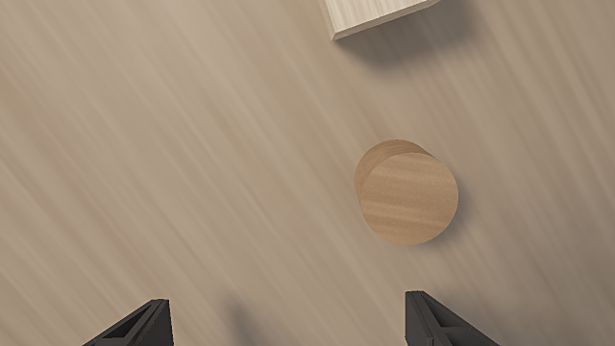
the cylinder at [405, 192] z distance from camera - 14.7 cm
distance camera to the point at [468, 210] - 17.7 cm
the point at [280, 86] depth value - 16.6 cm
